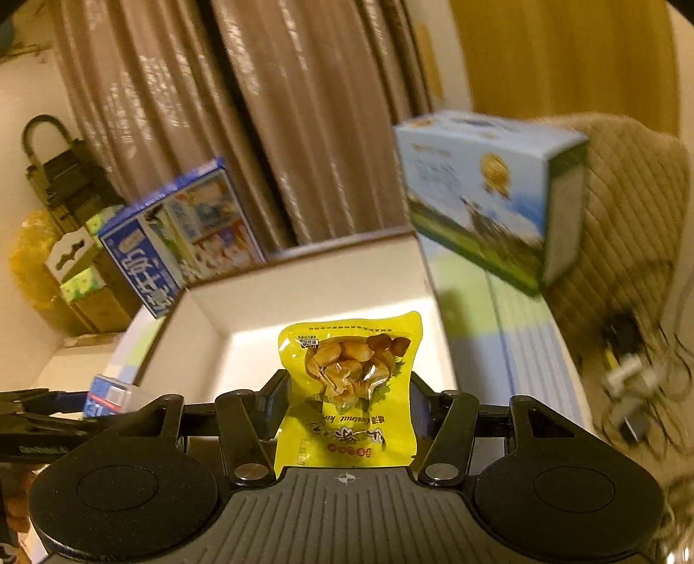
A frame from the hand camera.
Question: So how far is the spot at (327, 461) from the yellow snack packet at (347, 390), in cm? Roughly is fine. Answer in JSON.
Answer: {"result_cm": 3}

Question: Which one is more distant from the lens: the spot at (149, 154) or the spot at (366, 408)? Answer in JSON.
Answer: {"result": "spot at (149, 154)"}

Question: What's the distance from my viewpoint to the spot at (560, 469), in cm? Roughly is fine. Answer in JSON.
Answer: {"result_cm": 5}

